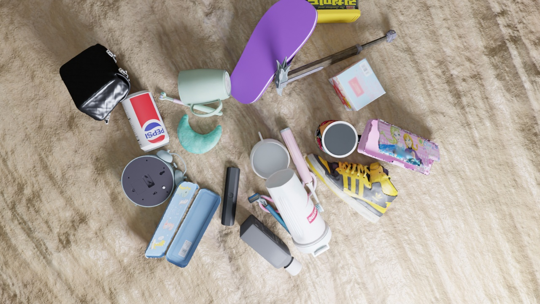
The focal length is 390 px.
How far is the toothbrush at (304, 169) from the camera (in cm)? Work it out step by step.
Opposite edges: (285, 128), (323, 211)
Physical size across the line of sight ≈ 22.2 cm
Size in pixels = √((323 - 285)² + (211 - 128)²) = 91 px
Distance = focal length · physical size / size in pixels = 390 · 22.2 / 91 = 95.1 cm
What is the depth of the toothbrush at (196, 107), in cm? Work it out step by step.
Opposite edges: (160, 95), (222, 114)
Physical size across the line of sight ≈ 15.6 cm
Size in pixels = √((222 - 160)² + (114 - 95)²) = 65 px
Distance = focal length · physical size / size in pixels = 390 · 15.6 / 65 = 93.6 cm
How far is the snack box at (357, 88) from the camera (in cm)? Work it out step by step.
Opposite edges: (338, 97), (375, 75)
Physical size across the line of sight ≈ 10.0 cm
Size in pixels = √((375 - 338)² + (97 - 75)²) = 43 px
Distance = focal length · physical size / size in pixels = 390 · 10.0 / 43 = 90.7 cm
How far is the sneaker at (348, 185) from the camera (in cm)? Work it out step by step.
Opposite edges: (308, 154), (382, 215)
Physical size across the line of sight ≈ 22.9 cm
Size in pixels = √((382 - 308)² + (215 - 154)²) = 96 px
Distance = focal length · physical size / size in pixels = 390 · 22.9 / 96 = 93.0 cm
